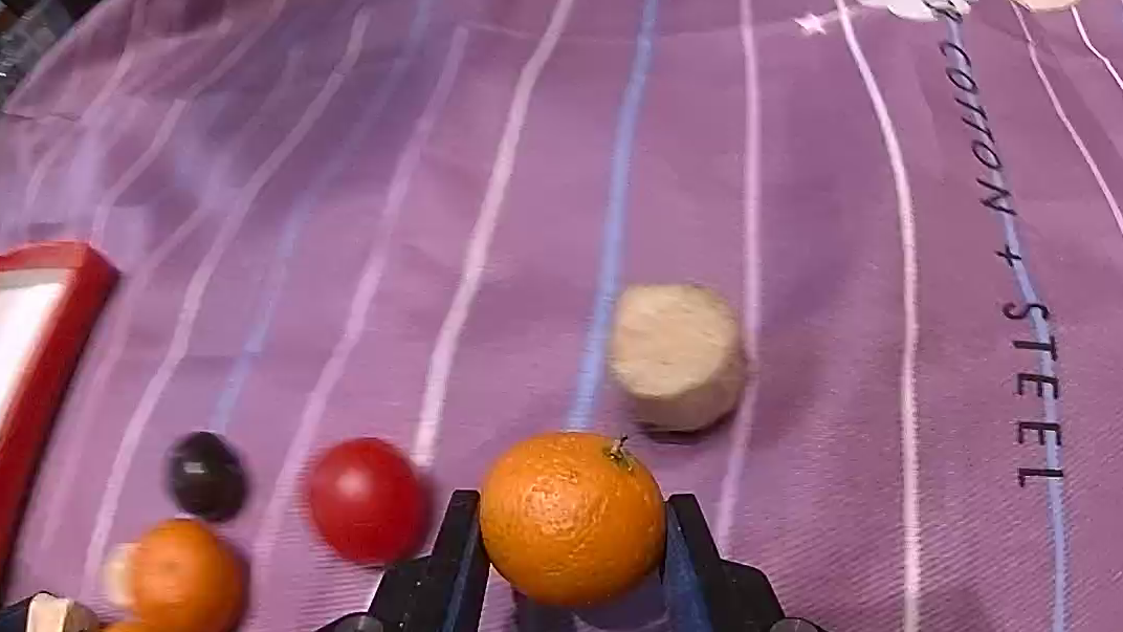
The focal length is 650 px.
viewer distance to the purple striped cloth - 24.2 centimeters.
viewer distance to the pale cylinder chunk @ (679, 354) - 14.2 centimeters.
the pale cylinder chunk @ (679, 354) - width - 3.1 centimeters.
